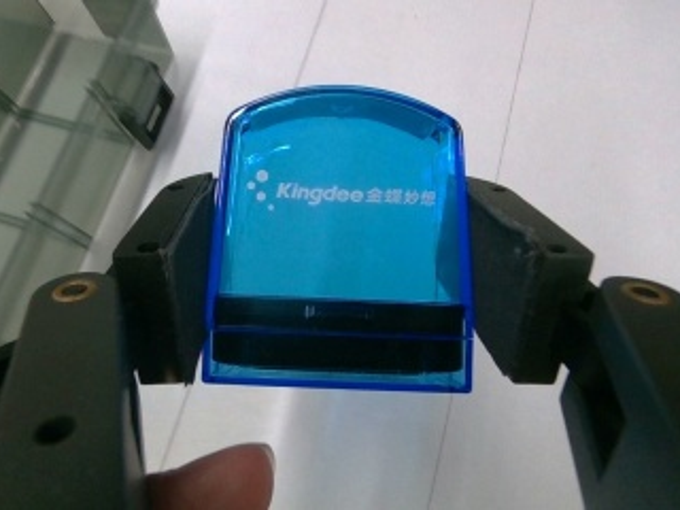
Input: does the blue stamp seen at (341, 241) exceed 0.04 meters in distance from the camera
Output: Yes
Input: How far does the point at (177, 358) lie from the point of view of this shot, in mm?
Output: Approximately 78 millimeters
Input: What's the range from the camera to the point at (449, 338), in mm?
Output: Approximately 89 millimeters
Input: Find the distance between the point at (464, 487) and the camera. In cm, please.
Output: Approximately 16.1 centimeters
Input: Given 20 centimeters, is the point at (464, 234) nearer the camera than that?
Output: Yes
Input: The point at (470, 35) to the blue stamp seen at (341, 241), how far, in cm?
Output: Approximately 16.7 centimeters
